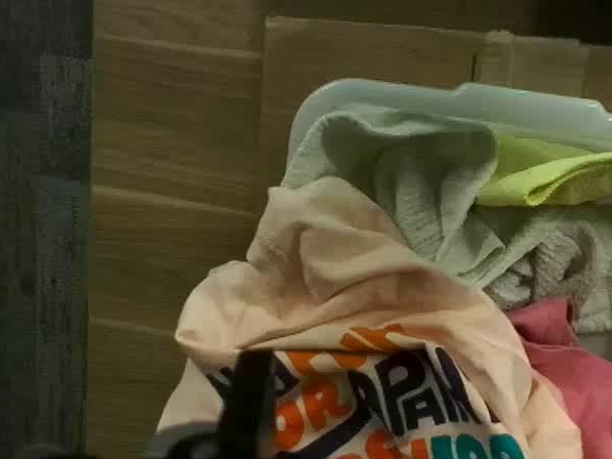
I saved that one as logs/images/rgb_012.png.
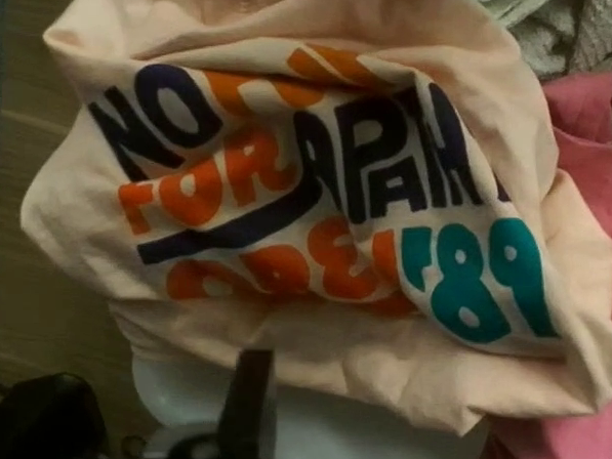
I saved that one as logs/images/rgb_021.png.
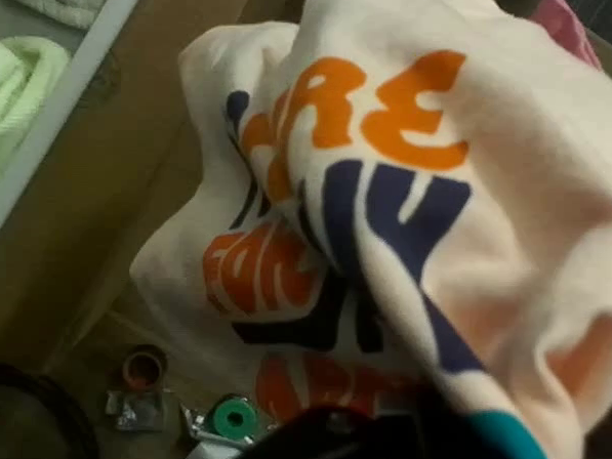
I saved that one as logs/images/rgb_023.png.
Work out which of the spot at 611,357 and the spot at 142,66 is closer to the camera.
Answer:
the spot at 611,357
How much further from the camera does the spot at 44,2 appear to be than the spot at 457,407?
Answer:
around 0.443 m
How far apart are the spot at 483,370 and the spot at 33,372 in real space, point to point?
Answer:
around 0.548 m
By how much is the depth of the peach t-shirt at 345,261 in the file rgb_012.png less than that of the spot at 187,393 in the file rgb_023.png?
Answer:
0.431 m
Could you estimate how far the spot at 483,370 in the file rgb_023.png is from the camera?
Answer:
around 0.113 m
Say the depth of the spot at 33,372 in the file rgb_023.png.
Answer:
around 0.596 m
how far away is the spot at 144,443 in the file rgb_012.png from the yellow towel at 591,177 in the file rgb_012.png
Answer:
around 0.703 m
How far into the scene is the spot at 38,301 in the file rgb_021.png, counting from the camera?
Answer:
around 0.839 m
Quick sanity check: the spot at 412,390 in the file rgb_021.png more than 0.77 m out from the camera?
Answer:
no
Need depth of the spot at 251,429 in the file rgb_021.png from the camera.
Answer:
around 0.124 m
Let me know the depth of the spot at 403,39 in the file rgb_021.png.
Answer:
around 0.307 m
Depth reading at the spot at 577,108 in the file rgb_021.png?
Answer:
around 0.346 m
